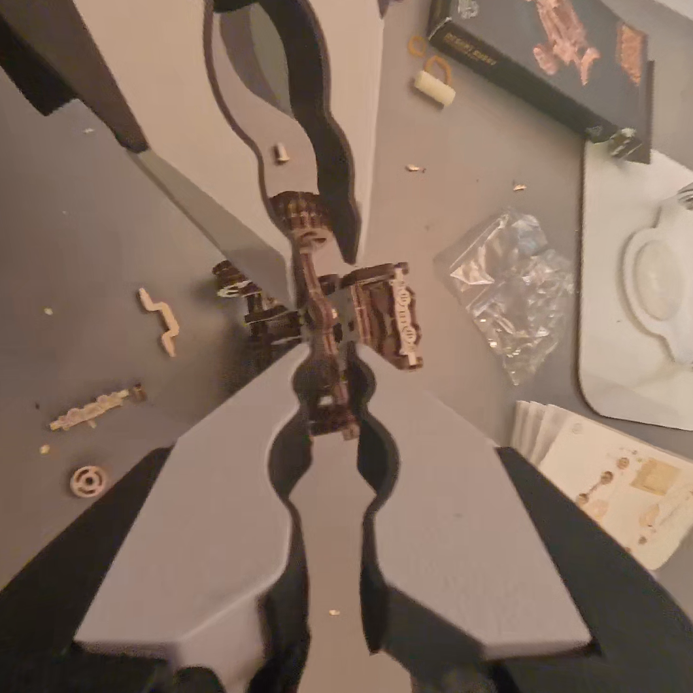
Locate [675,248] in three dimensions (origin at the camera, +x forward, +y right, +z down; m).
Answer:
(0.450, 0.270, -0.076)

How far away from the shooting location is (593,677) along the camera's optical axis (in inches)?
2.26

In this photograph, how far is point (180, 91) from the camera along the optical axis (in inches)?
4.56

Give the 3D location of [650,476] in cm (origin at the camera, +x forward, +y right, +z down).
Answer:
(33.7, 19.5, 8.6)

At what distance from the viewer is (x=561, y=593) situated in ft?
0.220

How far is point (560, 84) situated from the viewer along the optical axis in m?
0.369

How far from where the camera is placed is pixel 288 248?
0.145 metres

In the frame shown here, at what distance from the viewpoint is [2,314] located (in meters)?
0.210

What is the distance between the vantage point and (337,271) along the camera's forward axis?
291 millimetres

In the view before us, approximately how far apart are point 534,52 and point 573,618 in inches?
14.95

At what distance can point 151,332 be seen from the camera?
0.238m

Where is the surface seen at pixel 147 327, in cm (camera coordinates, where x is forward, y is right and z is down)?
(23.7, -9.0, -0.7)

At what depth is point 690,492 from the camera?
0.358 m
